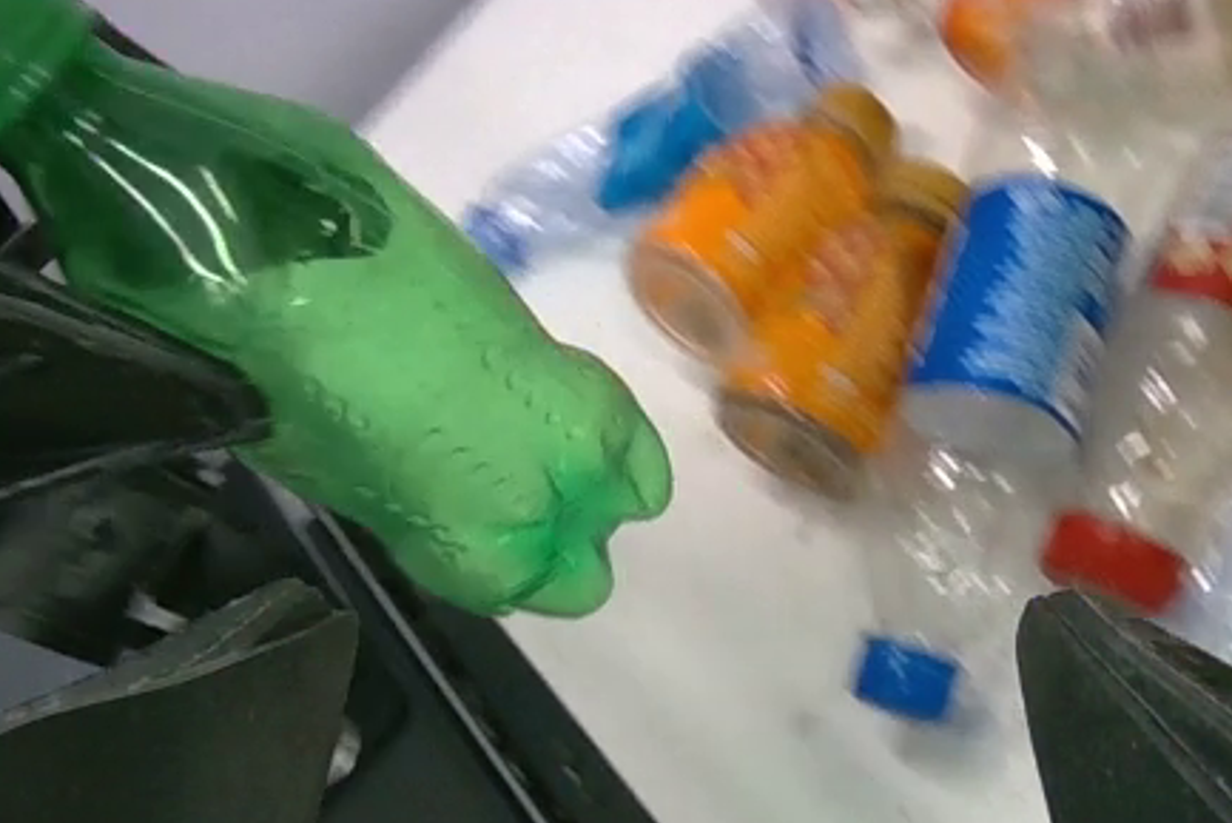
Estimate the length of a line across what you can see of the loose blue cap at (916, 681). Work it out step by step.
Physical size ≈ 3.0 cm
Endpoints: (856, 662), (956, 695)
Apparent size = √((956 - 856)² + (695 - 662)²) = 105 px
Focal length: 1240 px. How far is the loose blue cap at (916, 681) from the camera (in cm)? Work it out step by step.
Depth = focal length × physical size / apparent size = 1240 × 3.0 / 105 = 35.4 cm
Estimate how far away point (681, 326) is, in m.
0.471
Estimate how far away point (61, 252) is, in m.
0.199
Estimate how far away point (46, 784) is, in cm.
8.4
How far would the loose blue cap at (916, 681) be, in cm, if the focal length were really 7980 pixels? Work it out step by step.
Depth = focal length × physical size / apparent size = 7980 × 3.0 / 105 = 228.0 cm
